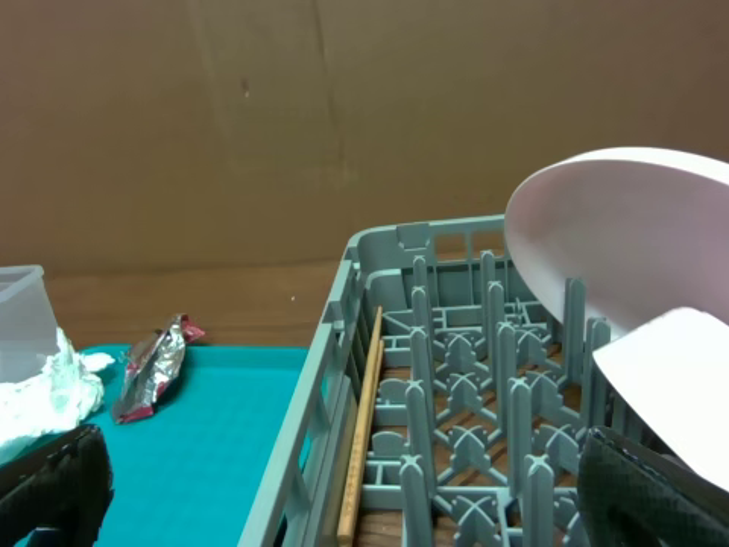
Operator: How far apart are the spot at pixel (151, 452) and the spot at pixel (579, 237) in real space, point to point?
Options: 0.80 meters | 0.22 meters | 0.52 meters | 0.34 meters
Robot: 0.34 meters
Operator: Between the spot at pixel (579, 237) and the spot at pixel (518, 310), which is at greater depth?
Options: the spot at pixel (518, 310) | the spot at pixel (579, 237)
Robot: the spot at pixel (518, 310)
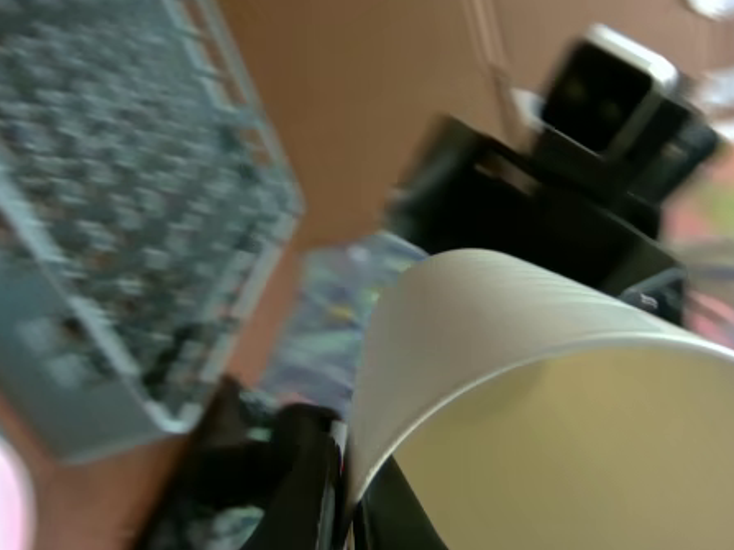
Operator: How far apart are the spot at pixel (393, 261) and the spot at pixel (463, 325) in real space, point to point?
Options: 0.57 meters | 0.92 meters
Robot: 0.92 meters
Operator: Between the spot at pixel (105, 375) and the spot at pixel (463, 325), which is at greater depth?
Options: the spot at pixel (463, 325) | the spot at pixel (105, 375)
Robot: the spot at pixel (105, 375)
